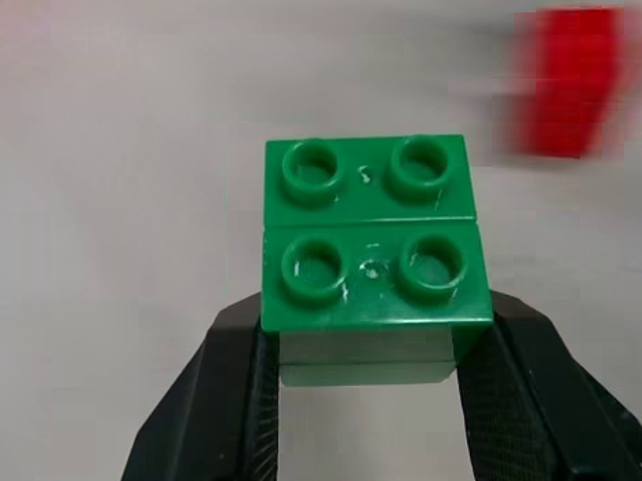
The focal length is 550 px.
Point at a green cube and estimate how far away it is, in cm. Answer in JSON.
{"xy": [375, 276], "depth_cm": 7.9}
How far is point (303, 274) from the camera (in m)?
0.080
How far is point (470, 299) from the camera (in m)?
0.078
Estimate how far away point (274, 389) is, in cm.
8.4
